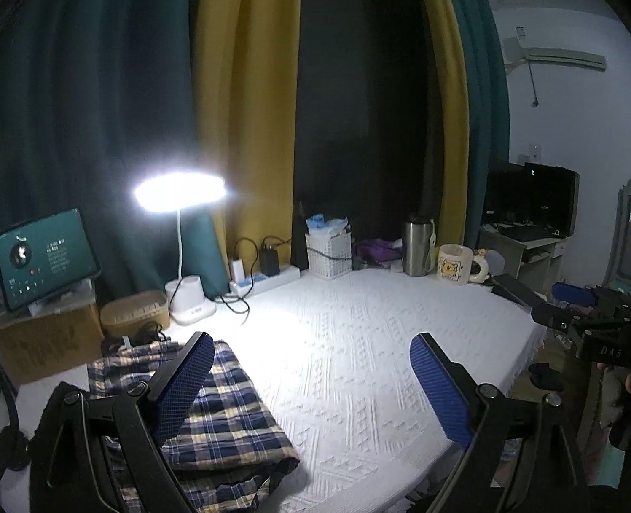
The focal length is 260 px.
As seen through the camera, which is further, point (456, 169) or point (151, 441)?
point (456, 169)

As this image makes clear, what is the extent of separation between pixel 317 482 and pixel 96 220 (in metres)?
0.595

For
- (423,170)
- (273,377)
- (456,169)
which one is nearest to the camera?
(273,377)

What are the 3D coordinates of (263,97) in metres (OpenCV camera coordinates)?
(-0.119, -0.370, 0.509)

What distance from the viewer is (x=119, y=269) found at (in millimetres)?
463

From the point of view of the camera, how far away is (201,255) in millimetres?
541

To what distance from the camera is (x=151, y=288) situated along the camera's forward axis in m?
0.517

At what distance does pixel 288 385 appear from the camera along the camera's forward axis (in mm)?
346

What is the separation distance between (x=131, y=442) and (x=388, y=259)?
74.8 cm

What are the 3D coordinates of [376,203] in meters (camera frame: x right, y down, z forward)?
(0.220, -0.190, 0.901)

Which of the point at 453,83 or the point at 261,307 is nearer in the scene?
the point at 261,307

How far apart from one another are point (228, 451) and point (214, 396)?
0.306 feet

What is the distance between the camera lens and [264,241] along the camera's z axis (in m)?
0.667

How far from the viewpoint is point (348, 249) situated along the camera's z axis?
0.702 metres

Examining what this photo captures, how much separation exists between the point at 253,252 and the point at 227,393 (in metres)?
0.419

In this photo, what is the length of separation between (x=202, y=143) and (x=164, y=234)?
8.20 inches

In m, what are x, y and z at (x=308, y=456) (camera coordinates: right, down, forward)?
(-0.007, 0.229, 0.232)

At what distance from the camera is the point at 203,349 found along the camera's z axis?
0.098 metres

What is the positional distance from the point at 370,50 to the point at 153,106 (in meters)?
0.787

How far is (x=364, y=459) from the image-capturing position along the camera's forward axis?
22.4 cm

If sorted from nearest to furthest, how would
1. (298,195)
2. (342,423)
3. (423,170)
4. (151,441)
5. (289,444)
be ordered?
(151,441), (289,444), (342,423), (298,195), (423,170)

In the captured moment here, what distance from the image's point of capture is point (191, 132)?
405 mm

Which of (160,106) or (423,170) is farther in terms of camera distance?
(423,170)
